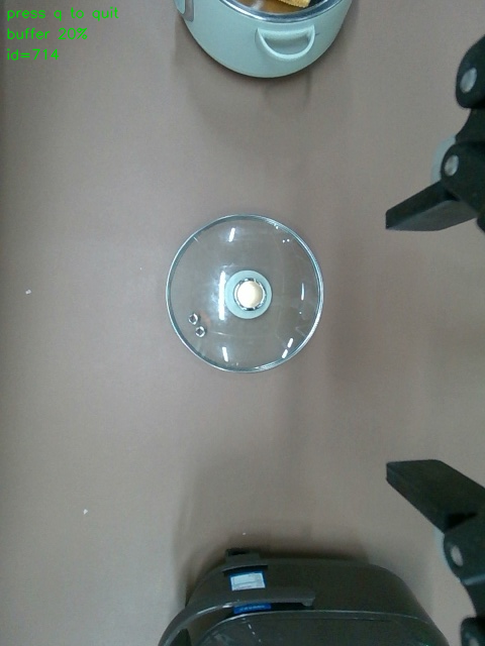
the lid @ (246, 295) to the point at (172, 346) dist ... 5.4 inches.
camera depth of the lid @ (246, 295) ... 22.3 inches.
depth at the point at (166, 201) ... 22.9 inches.
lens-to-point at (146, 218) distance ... 22.8 inches.
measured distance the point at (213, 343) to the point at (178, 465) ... 7.7 inches.
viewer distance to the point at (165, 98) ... 22.7 inches.
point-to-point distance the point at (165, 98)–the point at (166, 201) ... 6.0 inches.
